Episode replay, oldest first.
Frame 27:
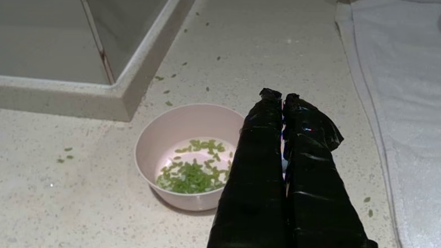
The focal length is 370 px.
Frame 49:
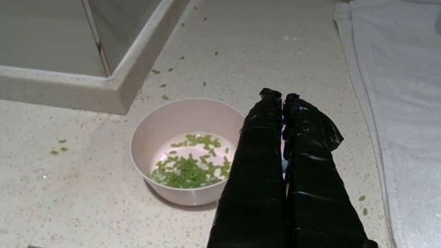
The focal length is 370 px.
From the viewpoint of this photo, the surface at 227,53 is 54.1 cm away.
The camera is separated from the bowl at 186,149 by 40.9 cm.
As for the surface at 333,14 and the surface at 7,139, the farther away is the surface at 333,14.
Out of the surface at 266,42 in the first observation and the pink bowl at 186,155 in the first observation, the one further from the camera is the surface at 266,42 in the first observation.
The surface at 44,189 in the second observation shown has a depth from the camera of 38.2 cm.
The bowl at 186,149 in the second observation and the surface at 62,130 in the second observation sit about 15.1 cm from each other.
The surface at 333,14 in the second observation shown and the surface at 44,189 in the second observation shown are 49.6 cm apart.
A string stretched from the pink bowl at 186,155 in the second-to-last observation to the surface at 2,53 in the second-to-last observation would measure 24.4 cm.
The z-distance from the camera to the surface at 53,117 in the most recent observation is 45.7 cm.
